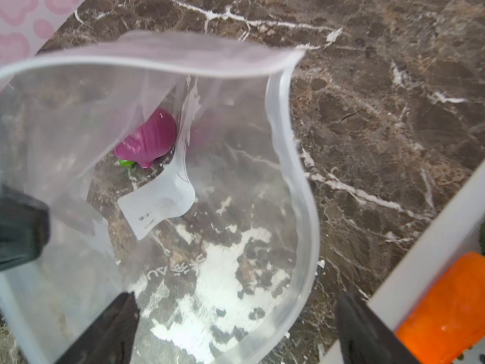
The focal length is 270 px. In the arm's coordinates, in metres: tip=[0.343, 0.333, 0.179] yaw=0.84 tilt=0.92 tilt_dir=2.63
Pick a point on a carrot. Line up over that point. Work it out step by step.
Carrot: at (481, 293)
Going straight down, the gripper lands at: (283, 291)
Error right in the image ≈ 0.130 m
Error up in the image ≈ 0.000 m
Image right, in the arm's axes = (cos(yaw), sin(yaw)) = (cos(0.84), sin(0.84)) = (0.667, 0.745)
Image up, in the arm's axes = (-sin(yaw), cos(yaw)) = (-0.745, 0.667)
Move = error right · image right + error up · image up = 0.130 · (0.667, 0.745) + 0.000 · (-0.745, 0.667) = (0.087, 0.097) m
New position = tip + move = (0.343, 0.333) + (0.087, 0.097) = (0.430, 0.430) m
Distance to move = √(0.087² + 0.097²) = 0.130 m
Lined up before moving (within 0.02 m)? 0.130 ≥ 0.02, so no
